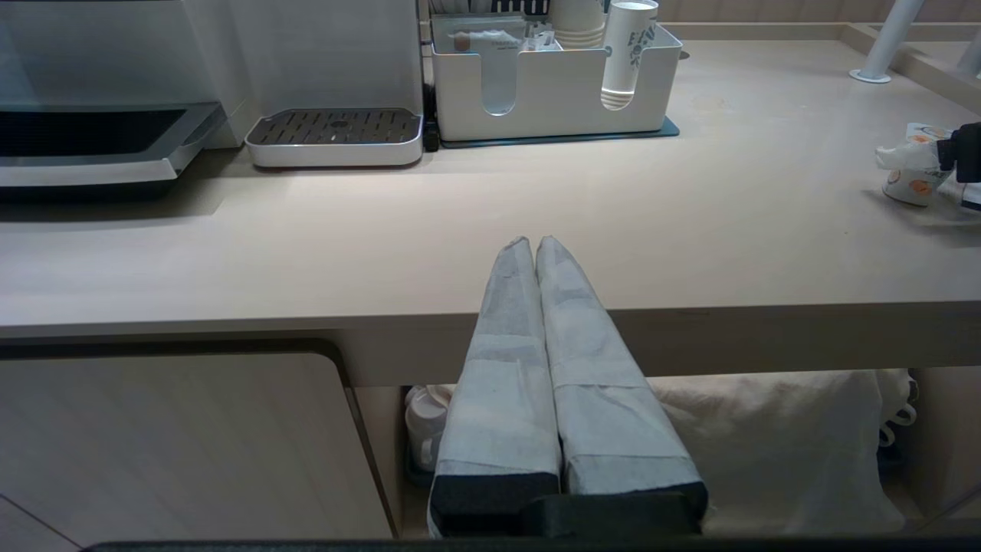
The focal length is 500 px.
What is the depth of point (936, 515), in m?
0.755
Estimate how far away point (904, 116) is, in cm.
66.6
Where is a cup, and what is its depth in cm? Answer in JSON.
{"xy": [631, 24], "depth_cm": 53.9}
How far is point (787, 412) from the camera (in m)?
0.711
